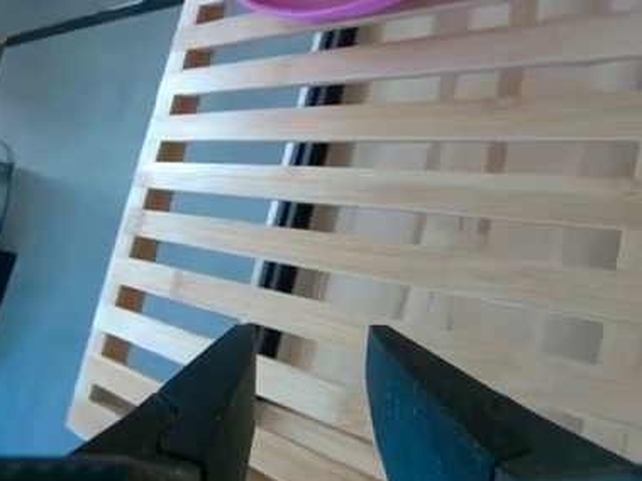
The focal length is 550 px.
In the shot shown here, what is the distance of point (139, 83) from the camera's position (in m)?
2.169

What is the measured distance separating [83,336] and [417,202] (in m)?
1.992

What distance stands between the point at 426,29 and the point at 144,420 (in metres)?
0.199

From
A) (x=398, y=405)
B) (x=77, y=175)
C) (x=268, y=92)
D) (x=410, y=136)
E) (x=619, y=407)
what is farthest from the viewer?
(x=77, y=175)

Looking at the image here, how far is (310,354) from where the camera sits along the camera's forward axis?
222 millimetres

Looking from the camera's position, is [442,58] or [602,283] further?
[442,58]

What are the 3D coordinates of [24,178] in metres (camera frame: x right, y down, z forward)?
(-1.427, -0.299, 2.515)

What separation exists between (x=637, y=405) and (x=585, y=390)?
0.012 metres

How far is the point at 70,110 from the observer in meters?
2.427

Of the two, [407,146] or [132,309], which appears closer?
[407,146]

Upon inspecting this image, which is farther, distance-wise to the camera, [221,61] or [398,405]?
[221,61]

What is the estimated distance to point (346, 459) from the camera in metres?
0.200

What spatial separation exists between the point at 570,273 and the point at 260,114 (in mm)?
152

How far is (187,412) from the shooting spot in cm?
6.7

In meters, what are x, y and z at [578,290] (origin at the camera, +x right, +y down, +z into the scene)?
(0.073, 0.014, 0.164)

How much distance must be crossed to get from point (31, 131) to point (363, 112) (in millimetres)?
2826

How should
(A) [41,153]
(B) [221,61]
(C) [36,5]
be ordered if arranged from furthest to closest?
1. (C) [36,5]
2. (A) [41,153]
3. (B) [221,61]

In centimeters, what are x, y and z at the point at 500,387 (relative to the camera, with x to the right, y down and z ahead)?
(5.3, 4.4, 16.9)

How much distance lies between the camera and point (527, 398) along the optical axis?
0.164 m

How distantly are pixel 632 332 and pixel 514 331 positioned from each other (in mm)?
36

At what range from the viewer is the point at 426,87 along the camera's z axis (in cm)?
21.6

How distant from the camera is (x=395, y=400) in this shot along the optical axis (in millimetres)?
90

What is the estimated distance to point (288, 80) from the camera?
253 mm
